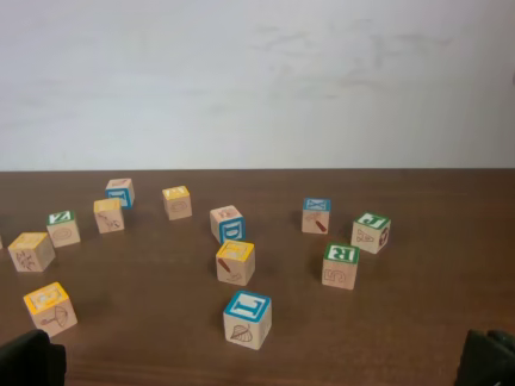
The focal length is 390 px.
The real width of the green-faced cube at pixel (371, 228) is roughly 0.040m.
